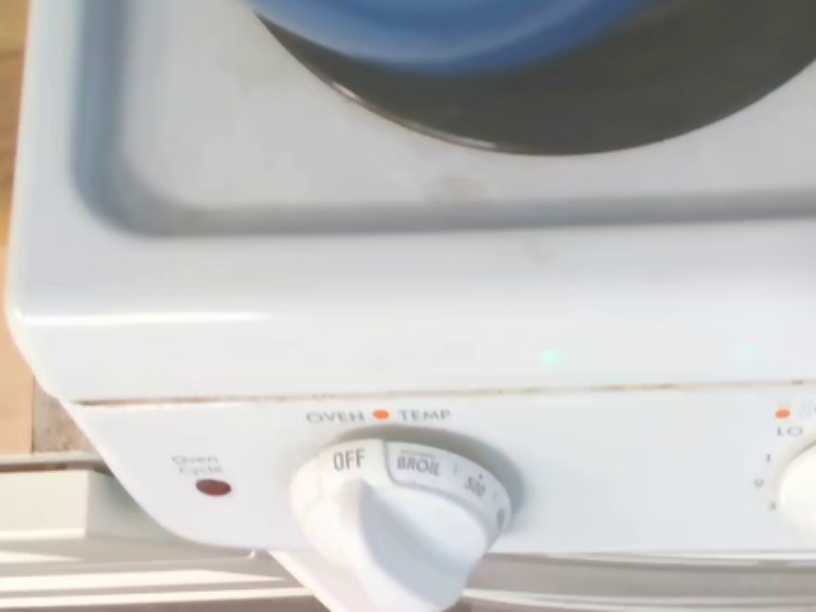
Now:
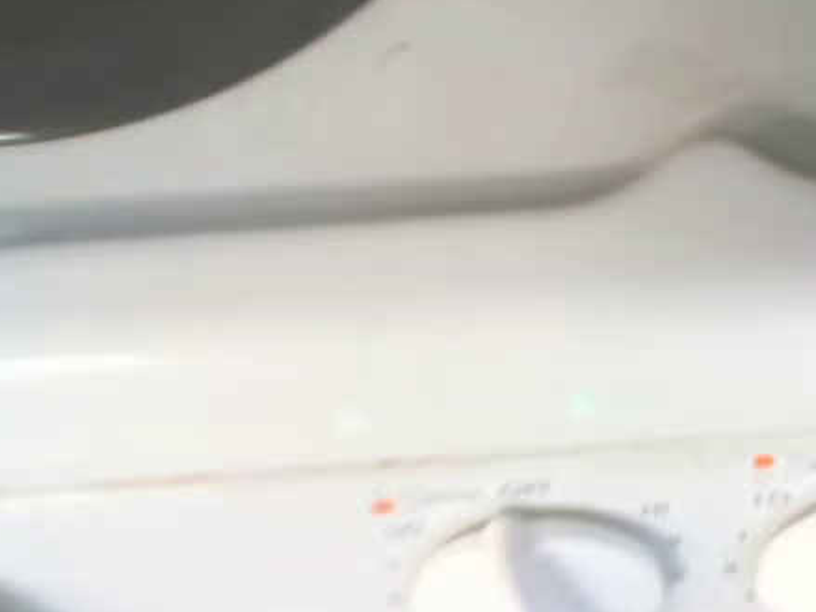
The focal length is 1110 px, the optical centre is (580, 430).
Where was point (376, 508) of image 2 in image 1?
[777, 414]
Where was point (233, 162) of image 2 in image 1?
[715, 173]
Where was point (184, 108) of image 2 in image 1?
[684, 135]
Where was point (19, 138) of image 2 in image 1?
[578, 153]
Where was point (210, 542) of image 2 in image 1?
[655, 433]
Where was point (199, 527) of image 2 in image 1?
[653, 422]
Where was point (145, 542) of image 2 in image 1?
[612, 431]
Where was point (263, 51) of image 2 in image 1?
[741, 97]
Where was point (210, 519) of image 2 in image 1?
[663, 417]
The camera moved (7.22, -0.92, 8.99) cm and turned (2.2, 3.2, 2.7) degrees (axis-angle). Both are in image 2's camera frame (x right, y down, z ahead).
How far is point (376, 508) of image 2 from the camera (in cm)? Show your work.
Match in image 1: (777, 414)
Lens distortion: small
With the camera's turn undone = (777, 414) rotated by (-2.2, -3.2, -2.7) degrees = (714, 449)
Shift in x = 714 − 376 = 338 px
Pixels from centre = 714 − 580 = 134 px
Depth = (focal length × move right − pixels from centre × move ahead) / shift = (1110 × 7.22 − 134 × 8.99) / 338 = (8014.2 − 1204.66) / 338 = 6809.54 / 338 = 20.1 cm
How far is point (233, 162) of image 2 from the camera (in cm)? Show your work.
Match in image 1: (715, 173)
Lens distortion: small
With the camera's turn undone = (715, 173) rotated by (-2.2, -3.2, -2.7) degrees = (641, 214)
Shift in x = 641 − 233 = 408 px
Pixels from centre = 641 − 580 = 61 px
Depth = (focal length × move right − pixels from centre × move ahead) / shift = (1110 × 7.22 − 61 × 8.99) / 408 = (8014.2 − 548.39) / 408 = 7465.81 / 408 = 18.3 cm
